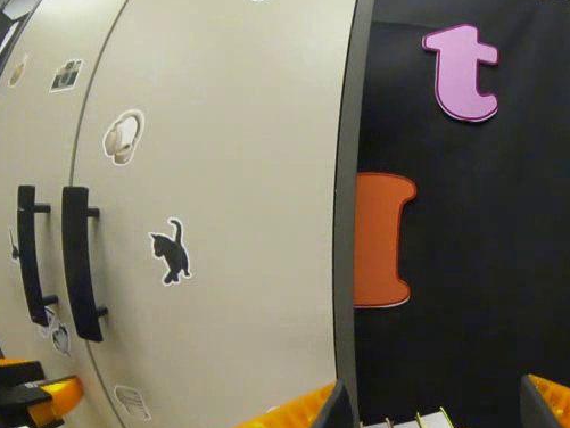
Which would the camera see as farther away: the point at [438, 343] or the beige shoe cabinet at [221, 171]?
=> the point at [438, 343]
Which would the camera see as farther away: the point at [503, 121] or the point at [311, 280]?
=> the point at [503, 121]
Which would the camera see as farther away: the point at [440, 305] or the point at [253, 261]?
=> the point at [440, 305]
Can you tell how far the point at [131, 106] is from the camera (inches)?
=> 11.6 inches
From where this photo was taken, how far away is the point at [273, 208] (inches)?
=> 11.1 inches
